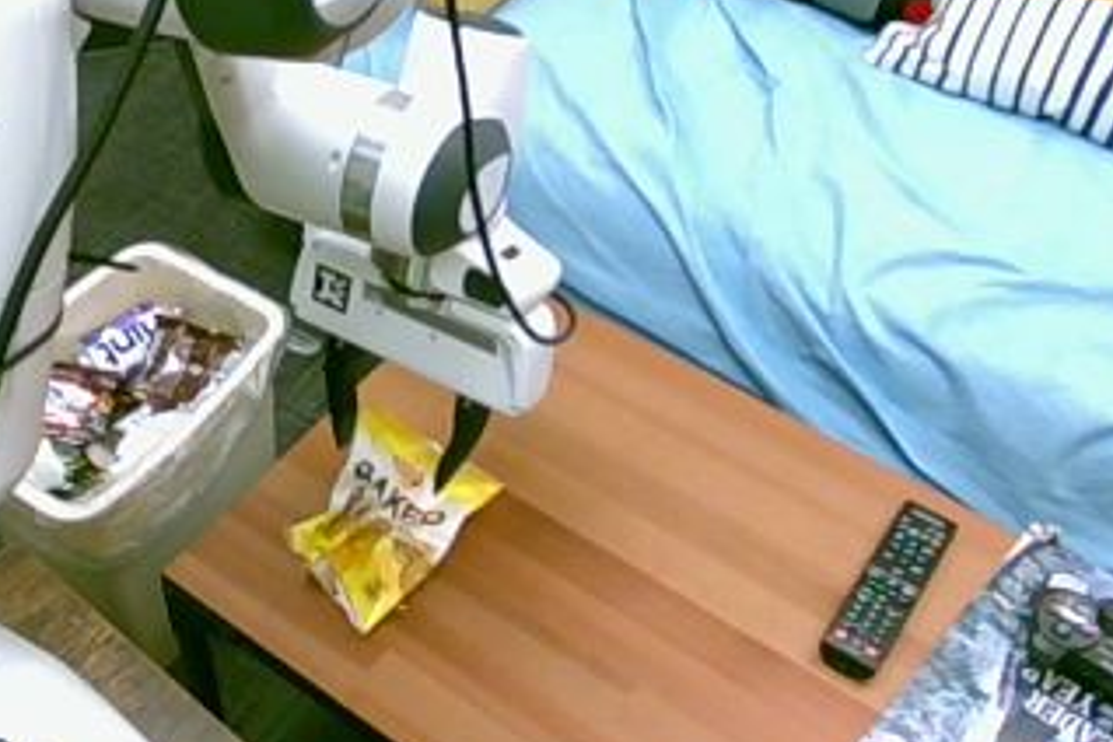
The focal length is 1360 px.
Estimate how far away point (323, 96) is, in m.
0.806
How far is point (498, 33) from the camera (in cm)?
83.9
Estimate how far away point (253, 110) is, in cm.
79.3
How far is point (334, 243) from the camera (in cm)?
97.1
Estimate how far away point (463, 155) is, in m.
0.785
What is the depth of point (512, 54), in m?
0.845
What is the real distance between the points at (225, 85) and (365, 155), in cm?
9.2
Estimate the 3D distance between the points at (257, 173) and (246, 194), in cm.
2.4
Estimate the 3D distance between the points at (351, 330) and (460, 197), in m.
0.223
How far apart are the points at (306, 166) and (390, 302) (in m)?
0.186
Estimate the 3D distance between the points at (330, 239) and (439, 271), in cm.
10.6
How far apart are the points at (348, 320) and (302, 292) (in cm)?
4.3
